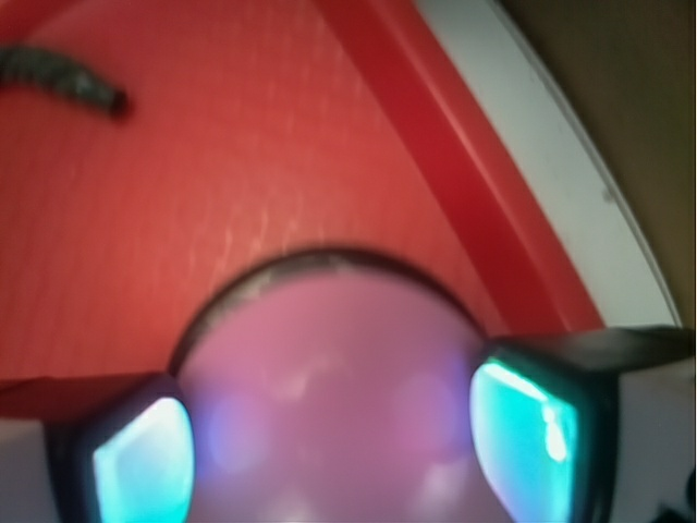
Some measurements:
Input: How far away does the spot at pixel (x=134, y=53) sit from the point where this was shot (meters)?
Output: It's roughly 0.108 meters from the lens.
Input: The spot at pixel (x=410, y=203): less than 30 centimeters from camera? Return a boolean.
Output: True
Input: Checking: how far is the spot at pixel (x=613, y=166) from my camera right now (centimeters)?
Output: 11.5 centimeters or so.
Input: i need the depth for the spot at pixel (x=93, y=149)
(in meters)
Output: Close to 0.105 meters.
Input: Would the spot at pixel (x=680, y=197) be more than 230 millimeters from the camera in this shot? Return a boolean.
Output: False
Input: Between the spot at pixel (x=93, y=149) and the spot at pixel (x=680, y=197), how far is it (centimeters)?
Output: ~18.0 centimeters
